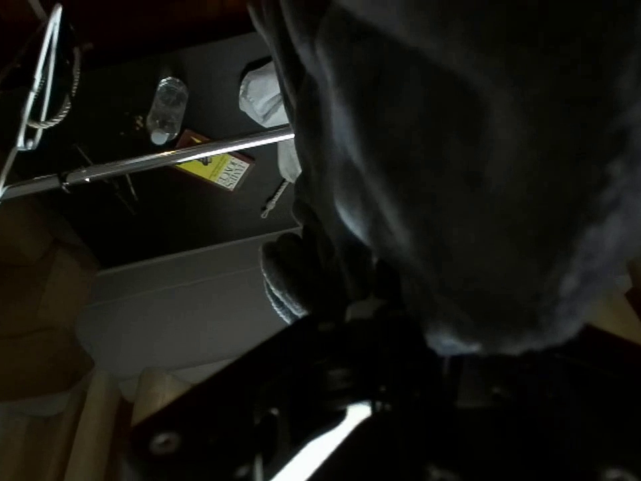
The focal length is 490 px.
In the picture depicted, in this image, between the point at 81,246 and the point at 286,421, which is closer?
the point at 286,421

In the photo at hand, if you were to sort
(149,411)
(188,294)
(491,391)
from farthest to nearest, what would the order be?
(188,294)
(149,411)
(491,391)

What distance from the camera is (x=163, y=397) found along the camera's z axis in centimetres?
131.0

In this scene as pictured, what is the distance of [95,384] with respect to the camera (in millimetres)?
1322

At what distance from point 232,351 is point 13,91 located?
2.979 ft

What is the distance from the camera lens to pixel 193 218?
1350mm

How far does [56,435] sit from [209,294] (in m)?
0.610

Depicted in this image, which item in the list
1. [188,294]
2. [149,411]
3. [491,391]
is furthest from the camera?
[188,294]

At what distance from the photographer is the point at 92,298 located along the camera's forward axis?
71.49 inches

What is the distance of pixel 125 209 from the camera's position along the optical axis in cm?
129.5

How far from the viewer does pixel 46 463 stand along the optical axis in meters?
1.291

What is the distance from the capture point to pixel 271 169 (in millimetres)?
1249

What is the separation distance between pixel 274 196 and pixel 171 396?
611 millimetres

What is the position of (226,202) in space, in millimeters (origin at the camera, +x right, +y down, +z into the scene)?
(-254, -104, 1322)

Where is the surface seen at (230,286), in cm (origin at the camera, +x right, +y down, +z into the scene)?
(-31.6, 16.3, 171.7)

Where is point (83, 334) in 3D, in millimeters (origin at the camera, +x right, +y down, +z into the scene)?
(-823, 326, 1693)

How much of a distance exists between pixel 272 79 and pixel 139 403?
0.906m

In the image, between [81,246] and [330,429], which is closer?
[330,429]

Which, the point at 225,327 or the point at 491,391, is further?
the point at 225,327

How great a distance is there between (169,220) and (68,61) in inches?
18.87

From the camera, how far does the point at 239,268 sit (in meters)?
1.771

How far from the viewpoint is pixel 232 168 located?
4.027 ft

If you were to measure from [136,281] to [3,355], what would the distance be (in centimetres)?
60.1
